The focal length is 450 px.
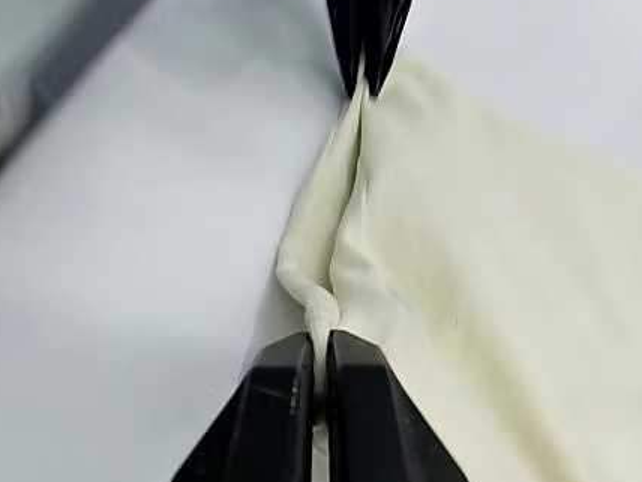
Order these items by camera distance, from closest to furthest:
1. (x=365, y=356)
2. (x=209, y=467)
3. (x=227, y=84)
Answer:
1. (x=209, y=467)
2. (x=365, y=356)
3. (x=227, y=84)

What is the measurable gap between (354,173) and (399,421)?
0.133m

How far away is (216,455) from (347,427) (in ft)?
0.063

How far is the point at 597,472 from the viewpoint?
131 millimetres

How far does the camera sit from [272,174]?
17.4 cm

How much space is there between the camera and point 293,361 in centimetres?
7.9

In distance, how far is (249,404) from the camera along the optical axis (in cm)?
6.7

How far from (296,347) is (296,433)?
2.6 centimetres

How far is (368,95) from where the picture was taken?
0.724 feet

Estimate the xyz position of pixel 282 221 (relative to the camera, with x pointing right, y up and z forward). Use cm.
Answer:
(-1.3, 0.6, 16.1)

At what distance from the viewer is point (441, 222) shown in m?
0.178

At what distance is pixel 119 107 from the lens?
17.3cm

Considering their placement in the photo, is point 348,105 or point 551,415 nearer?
point 551,415

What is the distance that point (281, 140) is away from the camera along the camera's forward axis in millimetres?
190

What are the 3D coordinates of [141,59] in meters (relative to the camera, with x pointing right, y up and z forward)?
(-0.071, 0.070, 0.194)

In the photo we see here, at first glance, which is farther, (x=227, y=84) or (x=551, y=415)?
(x=227, y=84)

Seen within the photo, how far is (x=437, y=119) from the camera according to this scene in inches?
8.77

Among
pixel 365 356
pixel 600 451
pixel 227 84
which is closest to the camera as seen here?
pixel 365 356

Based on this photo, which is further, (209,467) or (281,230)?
(281,230)

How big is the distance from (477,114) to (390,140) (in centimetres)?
6.4

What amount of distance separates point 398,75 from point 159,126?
122 millimetres

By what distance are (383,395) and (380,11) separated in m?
0.189

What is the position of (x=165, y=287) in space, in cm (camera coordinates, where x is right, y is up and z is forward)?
(-4.5, -1.4, 13.1)
